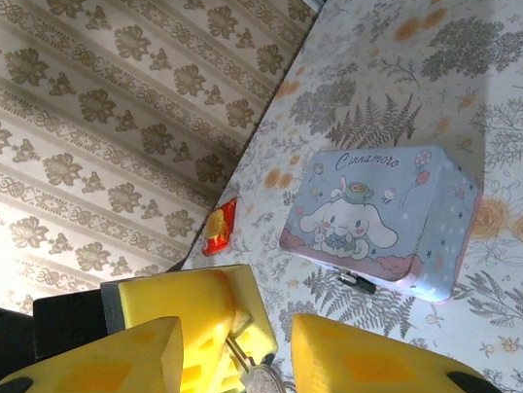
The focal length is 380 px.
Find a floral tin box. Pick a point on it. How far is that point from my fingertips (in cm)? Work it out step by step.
Where the fingertips would meet: at (237, 332), depth ≈ 9.3 cm
Floral tin box: at (386, 216), depth ≈ 34.4 cm
Forward = object depth − fingertip depth = 34.4 − 9.3 = 25.1 cm
Right of the fingertips ≈ 13.9 cm
Down from the fingertips ≈ -0.9 cm
Distance = √(forward² + right² + down²) = √(25.1² + 13.9² + (-0.9)²) = 28.7 cm
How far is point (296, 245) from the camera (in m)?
0.42
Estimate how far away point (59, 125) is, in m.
0.72
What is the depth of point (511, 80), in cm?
38.4
